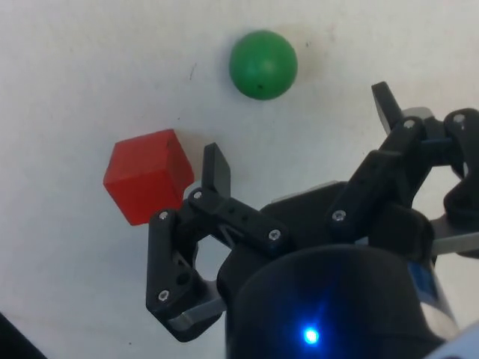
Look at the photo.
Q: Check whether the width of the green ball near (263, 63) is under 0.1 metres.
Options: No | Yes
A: Yes
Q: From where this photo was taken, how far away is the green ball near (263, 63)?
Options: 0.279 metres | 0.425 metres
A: 0.279 metres
